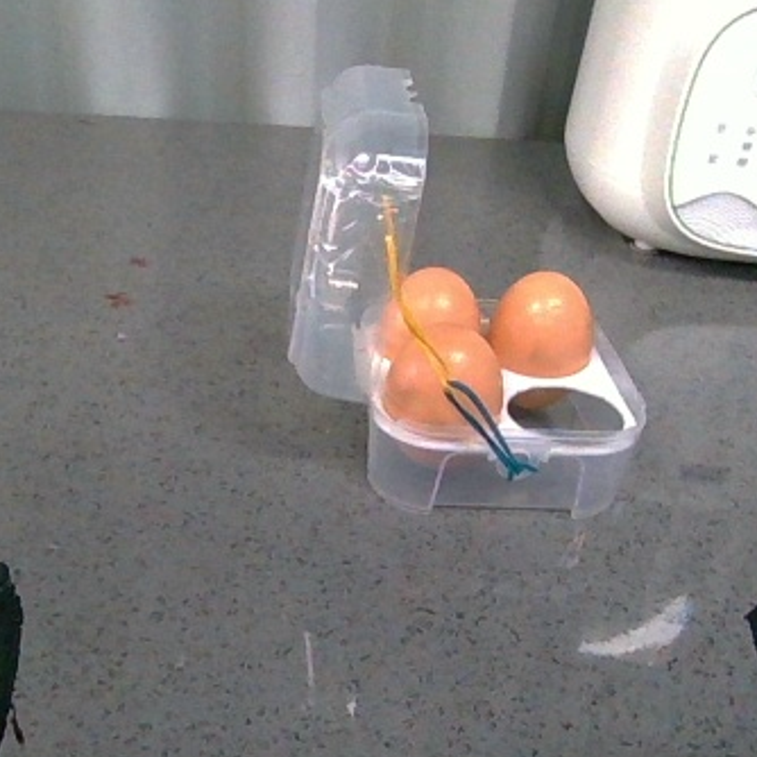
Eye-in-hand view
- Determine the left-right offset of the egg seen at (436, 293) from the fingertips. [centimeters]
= right 4.1
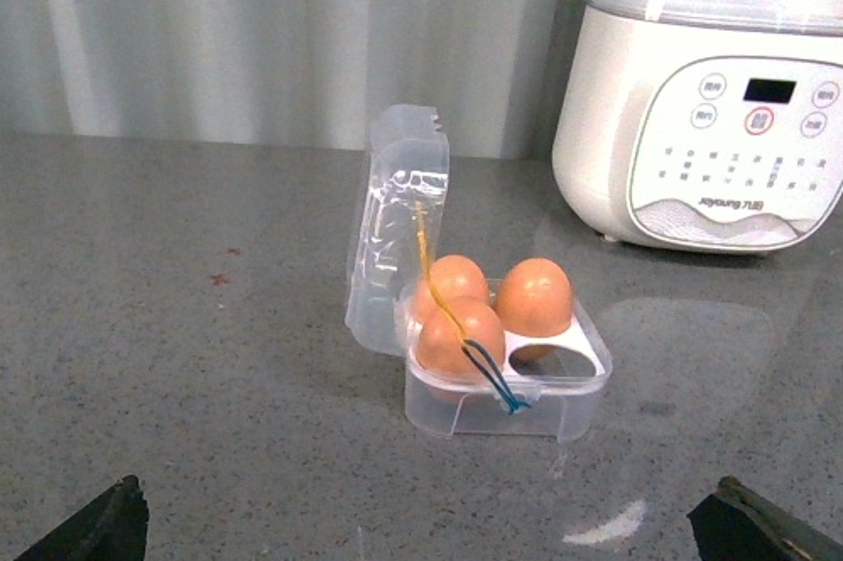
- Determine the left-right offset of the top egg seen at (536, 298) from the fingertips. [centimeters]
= right 8.2
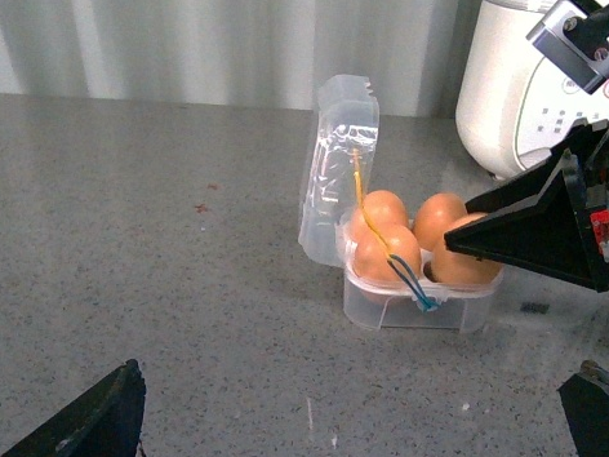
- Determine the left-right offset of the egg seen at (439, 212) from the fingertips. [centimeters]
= right 8.1
